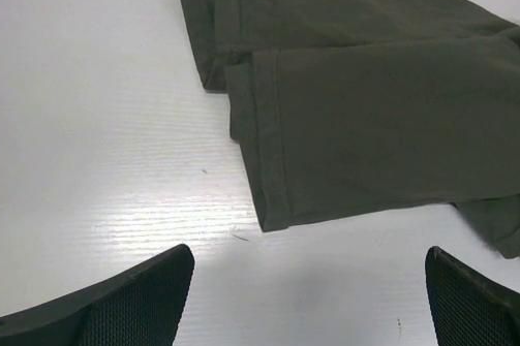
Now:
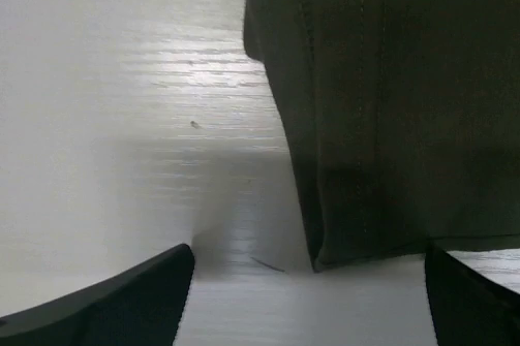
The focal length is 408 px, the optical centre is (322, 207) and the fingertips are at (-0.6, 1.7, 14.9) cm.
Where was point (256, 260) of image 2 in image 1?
[234, 235]
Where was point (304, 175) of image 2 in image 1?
[255, 185]
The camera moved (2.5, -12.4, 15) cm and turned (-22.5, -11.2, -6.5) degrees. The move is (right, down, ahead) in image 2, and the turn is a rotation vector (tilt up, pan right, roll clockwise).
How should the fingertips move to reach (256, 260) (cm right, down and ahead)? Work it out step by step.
Same point in image 1: (234, 235)
Lens distortion: small
Corrected for the turn = (234, 235) rotated by (22.5, 11.2, 6.5) degrees = (320, 65)
Shift in y = 65 − 260 = -195 px
Pixels from centre = 65 − 207 = -142 px
Depth = (focal length × move down − pixels from centre × move ahead) / shift = (408 × (-12.4) − (-142) × 15) / (-195) = (-5059.2 − (-2130)) / (-195) = -2929.2 / (-195) = 15.0 cm
Right of the camera = (x − centre x) × depth / focal length = (256 − 322) × 15.0 / 408 = -2.4 cm
Down from the camera = (y − centre y) × depth / focal length = (260 − 207) × 15.0 / 408 = 1.9 cm
From the fingertips = (right, down, depth) − fingertips = (-2.4, 1.9, 15.0) − (-0.6, 1.7, 14.9) = (-1.8, 0.2, 0.1) cm
Between the fingers? yes
